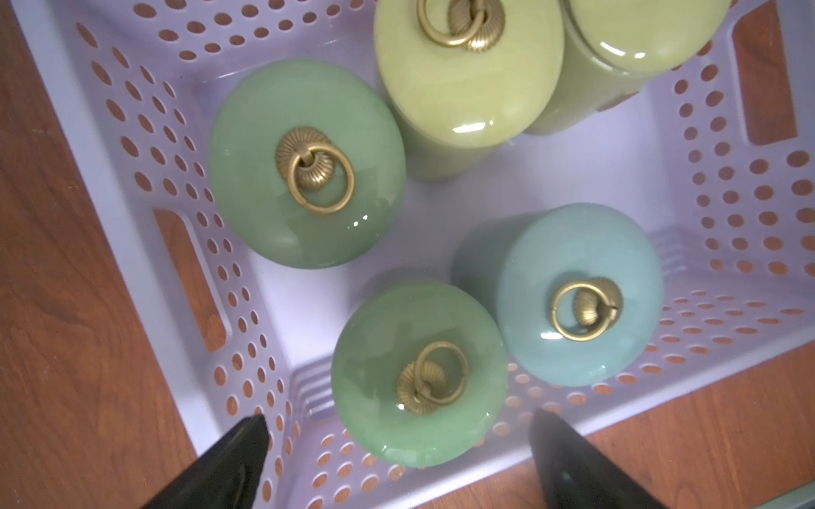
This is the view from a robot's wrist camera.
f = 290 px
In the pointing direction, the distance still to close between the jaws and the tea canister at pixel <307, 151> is 4.9 centimetres.
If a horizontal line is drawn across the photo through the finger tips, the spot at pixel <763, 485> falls below it.
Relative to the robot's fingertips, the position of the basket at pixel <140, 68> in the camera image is higher.
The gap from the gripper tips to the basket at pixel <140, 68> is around 21.1 centimetres.
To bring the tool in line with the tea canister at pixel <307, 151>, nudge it left.
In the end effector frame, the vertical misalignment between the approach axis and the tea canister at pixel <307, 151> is 7.4 centimetres up.
